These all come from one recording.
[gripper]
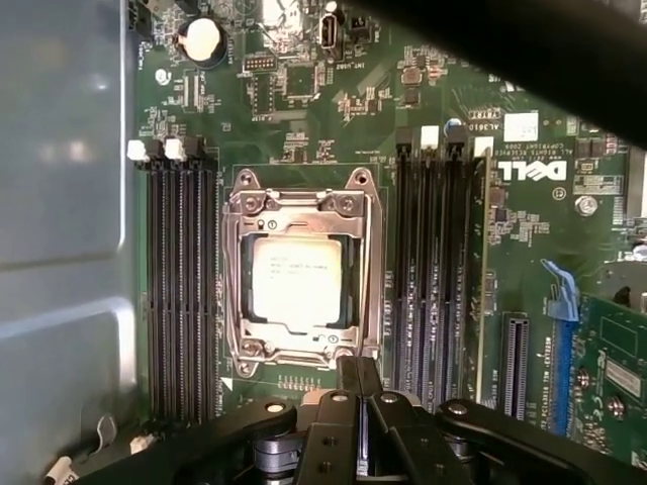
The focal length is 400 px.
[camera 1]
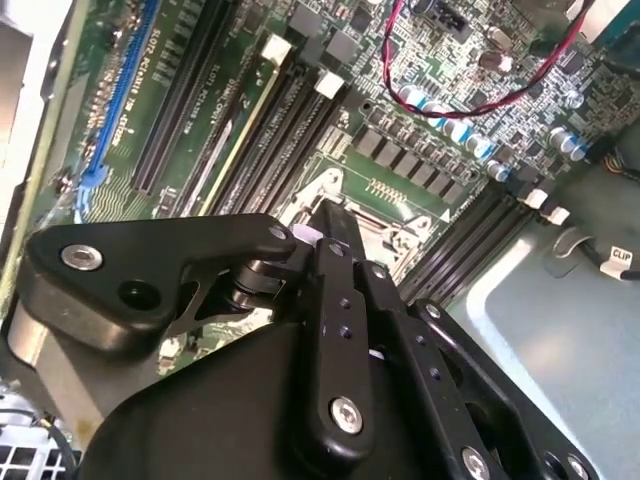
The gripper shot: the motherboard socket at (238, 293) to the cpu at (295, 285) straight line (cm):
3.0
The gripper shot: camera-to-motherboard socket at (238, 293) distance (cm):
19.2
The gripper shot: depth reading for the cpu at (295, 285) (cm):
18.2
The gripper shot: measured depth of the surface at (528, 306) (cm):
16.9
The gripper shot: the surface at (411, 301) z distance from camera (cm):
17.7
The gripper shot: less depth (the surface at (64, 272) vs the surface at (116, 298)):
surface at (64, 272)
